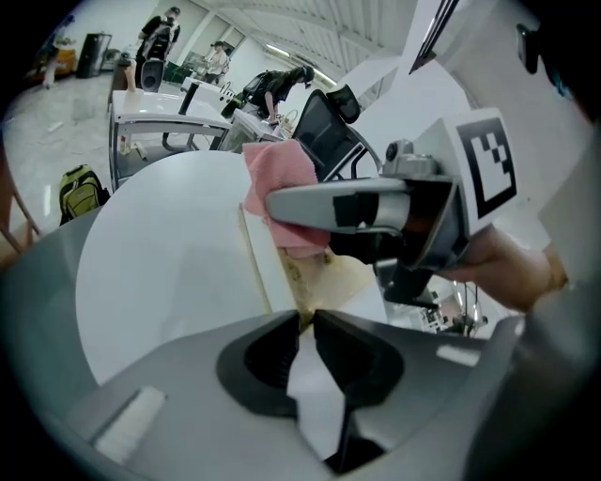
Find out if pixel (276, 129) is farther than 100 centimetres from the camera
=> Yep.
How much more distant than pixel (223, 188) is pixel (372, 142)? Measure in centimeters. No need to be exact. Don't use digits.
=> One hundred eighty-seven centimetres.
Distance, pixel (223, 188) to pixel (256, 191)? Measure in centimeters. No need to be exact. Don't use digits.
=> Nine centimetres.
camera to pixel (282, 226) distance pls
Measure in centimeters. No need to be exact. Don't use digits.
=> Thirteen centimetres.
